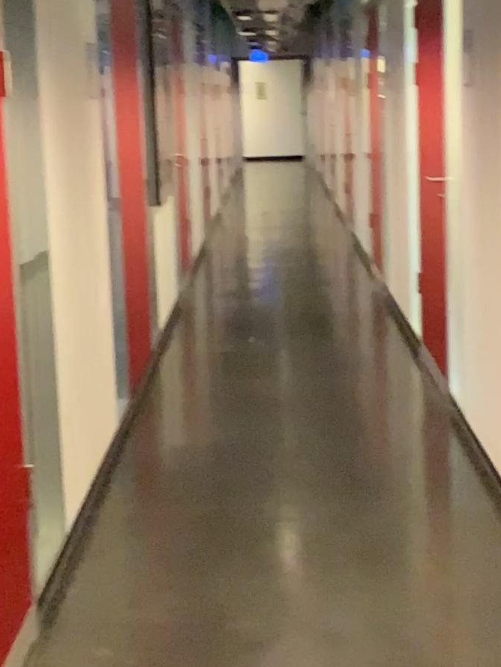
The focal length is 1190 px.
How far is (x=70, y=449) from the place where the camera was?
4.22 meters

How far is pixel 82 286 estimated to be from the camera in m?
4.47

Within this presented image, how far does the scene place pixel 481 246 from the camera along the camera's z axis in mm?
4163

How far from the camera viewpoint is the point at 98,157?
4897mm

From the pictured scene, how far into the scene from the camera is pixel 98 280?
4.85m

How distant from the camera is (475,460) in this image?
4449mm

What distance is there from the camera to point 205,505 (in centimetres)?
443

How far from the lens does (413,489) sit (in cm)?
447
